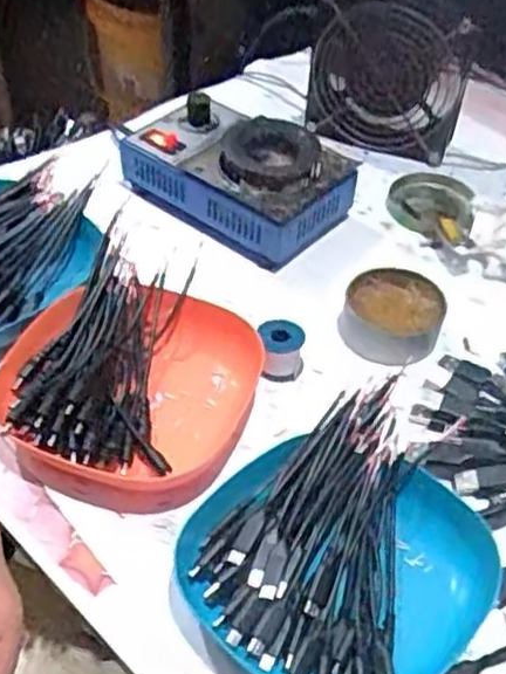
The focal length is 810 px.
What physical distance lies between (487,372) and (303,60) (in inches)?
16.24

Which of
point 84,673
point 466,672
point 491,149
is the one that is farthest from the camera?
point 84,673

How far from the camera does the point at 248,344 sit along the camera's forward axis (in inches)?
19.06

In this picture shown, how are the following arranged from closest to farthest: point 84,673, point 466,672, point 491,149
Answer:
point 466,672
point 491,149
point 84,673

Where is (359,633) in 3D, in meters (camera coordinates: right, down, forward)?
(0.049, 0.139, 0.366)

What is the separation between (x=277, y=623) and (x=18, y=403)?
206mm

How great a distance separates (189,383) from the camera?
49.3 cm

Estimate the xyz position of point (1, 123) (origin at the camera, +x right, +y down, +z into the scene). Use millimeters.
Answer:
(-467, -390, 1587)

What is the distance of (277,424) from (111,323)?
0.382 feet

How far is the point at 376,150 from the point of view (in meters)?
0.692

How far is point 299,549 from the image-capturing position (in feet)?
1.259

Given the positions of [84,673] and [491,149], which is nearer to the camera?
[491,149]

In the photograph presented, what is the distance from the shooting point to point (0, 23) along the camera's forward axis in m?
1.297

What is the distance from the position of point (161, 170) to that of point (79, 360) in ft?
0.571

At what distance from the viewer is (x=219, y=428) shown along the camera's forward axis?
1.532ft

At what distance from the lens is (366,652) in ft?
1.174

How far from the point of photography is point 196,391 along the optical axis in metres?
0.490

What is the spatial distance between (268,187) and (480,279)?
16.1 centimetres

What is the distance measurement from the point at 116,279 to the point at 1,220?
10.9cm

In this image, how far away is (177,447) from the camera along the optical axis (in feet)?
1.510

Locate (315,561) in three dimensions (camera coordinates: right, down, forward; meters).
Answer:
(0.031, 0.112, 0.393)

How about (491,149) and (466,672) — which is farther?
(491,149)
